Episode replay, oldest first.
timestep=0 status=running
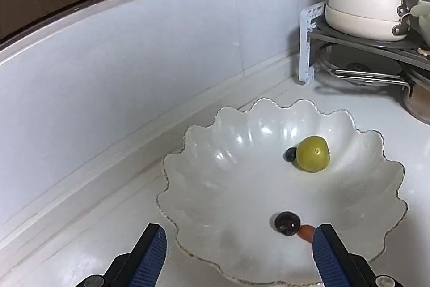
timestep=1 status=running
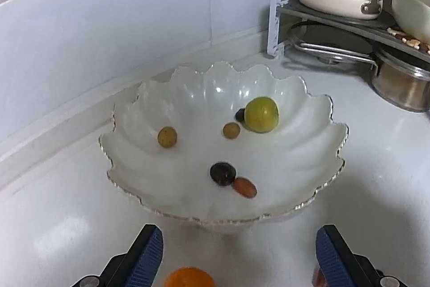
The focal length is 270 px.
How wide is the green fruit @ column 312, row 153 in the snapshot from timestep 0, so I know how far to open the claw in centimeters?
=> It's about 4.6 centimeters across.
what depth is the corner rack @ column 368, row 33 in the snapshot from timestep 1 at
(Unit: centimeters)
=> Its depth is about 40.0 centimeters.
